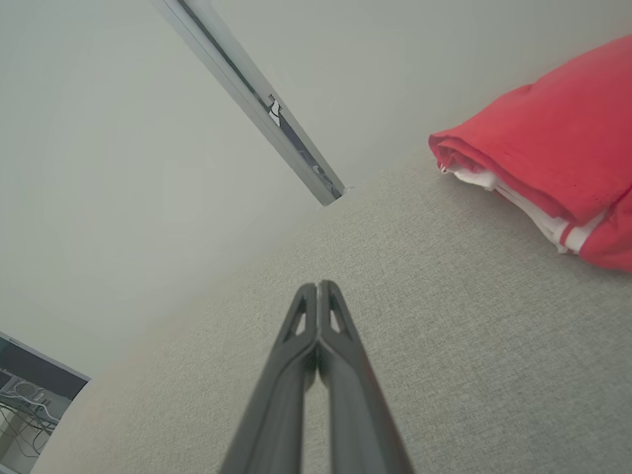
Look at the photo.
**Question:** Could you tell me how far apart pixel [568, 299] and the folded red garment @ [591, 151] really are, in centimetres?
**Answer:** 8.6 cm.

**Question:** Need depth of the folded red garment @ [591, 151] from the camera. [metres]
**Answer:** 0.186 m.

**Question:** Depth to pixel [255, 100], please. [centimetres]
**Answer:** 69.2 cm.

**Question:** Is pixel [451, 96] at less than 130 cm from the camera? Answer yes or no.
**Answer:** Yes.

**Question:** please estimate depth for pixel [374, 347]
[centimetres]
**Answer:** 23.9 cm.

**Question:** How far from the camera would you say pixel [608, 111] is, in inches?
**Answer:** 7.5 in.

